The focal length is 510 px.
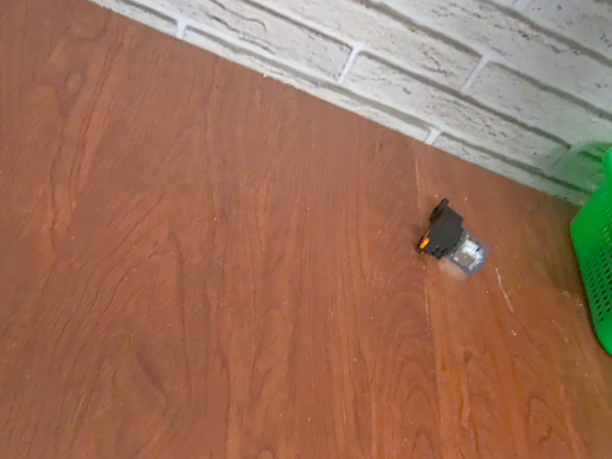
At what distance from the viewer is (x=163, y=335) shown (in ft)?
1.21

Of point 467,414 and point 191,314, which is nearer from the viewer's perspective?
point 191,314

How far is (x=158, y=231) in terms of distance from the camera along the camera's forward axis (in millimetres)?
422

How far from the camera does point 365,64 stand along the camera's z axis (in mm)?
602

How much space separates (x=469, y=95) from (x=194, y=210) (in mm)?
361

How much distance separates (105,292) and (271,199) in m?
0.18

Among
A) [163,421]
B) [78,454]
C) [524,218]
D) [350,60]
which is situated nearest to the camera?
[78,454]

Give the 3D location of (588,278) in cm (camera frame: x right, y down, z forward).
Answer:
(32.9, 5.7, 60.9)

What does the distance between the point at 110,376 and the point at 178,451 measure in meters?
0.07

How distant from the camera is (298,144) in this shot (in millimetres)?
558

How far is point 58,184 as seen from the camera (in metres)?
0.41

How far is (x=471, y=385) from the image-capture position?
462 mm

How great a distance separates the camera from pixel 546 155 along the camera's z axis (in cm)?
67.7

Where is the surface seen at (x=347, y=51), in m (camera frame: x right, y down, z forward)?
(0.043, -0.178, 0.590)

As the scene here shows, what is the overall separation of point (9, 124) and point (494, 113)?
1.695 feet

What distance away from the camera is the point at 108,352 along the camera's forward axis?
34.5 cm

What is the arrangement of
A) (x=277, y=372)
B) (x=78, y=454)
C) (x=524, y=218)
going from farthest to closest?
(x=524, y=218) > (x=277, y=372) > (x=78, y=454)

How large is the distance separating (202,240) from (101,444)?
0.584 ft

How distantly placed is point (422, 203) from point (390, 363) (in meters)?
0.21

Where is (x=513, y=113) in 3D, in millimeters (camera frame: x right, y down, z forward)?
(245, -123, 639)

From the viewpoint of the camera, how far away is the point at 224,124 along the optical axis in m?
0.53

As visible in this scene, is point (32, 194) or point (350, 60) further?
point (350, 60)

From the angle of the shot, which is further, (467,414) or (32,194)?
(467,414)
